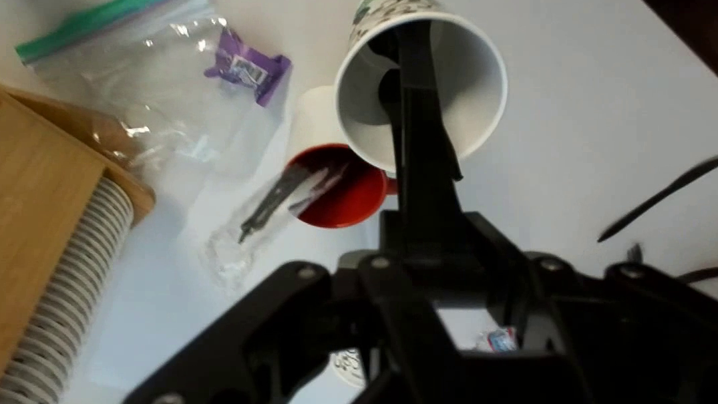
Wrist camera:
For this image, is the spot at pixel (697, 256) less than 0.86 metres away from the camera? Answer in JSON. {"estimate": true}
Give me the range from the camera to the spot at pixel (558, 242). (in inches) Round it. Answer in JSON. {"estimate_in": 25}
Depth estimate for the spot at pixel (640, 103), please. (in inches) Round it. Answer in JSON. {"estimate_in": 20}
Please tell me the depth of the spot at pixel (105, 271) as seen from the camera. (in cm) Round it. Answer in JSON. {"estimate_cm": 42}
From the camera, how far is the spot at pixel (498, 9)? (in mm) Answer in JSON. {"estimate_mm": 422}
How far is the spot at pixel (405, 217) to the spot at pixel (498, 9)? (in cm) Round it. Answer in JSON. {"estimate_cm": 32}
